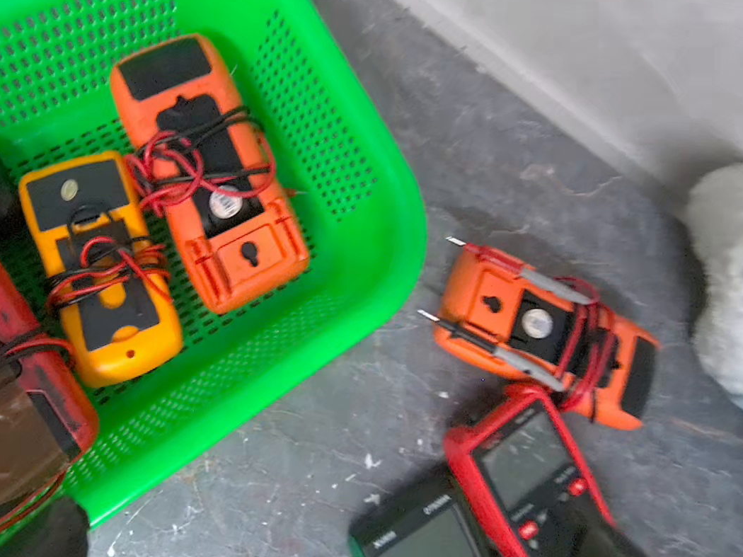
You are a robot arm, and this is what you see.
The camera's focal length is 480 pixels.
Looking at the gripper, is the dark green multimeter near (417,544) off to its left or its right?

Right.

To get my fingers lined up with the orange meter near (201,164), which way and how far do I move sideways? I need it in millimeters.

Left 81 mm.

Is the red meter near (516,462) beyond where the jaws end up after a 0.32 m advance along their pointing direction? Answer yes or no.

No.

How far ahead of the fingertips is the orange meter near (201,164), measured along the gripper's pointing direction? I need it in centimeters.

22.8 cm.

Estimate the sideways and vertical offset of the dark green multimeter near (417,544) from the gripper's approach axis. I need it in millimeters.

Right 61 mm and down 223 mm.

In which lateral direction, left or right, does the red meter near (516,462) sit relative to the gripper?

Right.

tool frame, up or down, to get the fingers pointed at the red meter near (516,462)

Down.

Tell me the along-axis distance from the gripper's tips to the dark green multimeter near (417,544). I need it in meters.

0.141 m.

